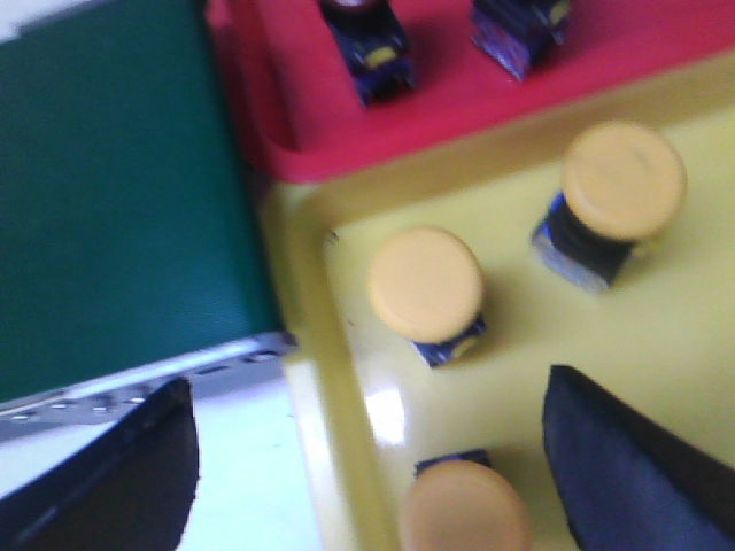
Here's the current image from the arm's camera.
Prompt: The yellow button located at (x=624, y=184): how wide?
Response: About 3.9 cm.

